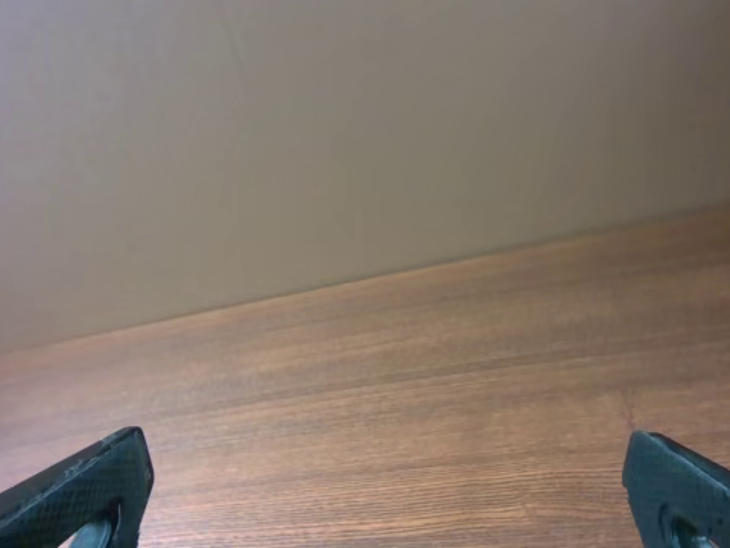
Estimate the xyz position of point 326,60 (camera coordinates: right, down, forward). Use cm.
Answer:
(-4.1, -23.1, 53.5)

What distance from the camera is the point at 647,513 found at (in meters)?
0.09

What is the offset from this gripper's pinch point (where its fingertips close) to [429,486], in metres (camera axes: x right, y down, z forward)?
(0.036, 0.105, 0.227)

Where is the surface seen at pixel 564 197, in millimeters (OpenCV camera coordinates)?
(237, -91, 568)

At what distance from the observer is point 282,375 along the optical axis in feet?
1.64

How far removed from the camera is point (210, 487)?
1.267ft

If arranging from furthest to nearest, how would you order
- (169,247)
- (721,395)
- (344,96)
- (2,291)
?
1. (2,291)
2. (169,247)
3. (344,96)
4. (721,395)

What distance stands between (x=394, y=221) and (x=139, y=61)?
0.34 meters

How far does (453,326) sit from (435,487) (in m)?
0.19

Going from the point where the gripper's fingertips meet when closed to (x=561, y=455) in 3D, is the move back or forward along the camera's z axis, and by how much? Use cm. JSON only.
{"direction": "forward", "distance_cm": 21.4}

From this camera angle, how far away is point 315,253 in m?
0.65

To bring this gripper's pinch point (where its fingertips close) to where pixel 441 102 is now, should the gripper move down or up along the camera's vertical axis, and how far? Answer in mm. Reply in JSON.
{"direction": "up", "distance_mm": 223}

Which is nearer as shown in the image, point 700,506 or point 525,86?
point 700,506

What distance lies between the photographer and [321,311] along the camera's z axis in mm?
604

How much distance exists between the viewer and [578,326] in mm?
424

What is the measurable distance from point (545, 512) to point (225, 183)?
505 mm

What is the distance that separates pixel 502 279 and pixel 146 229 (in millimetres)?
463

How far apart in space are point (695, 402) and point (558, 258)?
0.851 ft

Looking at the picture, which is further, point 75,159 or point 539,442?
point 75,159

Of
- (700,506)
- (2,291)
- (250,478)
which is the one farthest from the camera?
(2,291)

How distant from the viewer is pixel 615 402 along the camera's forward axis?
33.3 cm

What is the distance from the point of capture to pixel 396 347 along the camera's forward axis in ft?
1.59

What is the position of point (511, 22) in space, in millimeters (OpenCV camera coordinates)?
(150, -256, 490)

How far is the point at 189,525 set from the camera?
14.07 inches

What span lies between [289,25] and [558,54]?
0.28 meters

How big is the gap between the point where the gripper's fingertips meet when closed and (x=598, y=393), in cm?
30.5

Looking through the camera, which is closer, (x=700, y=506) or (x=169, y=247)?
(x=700, y=506)
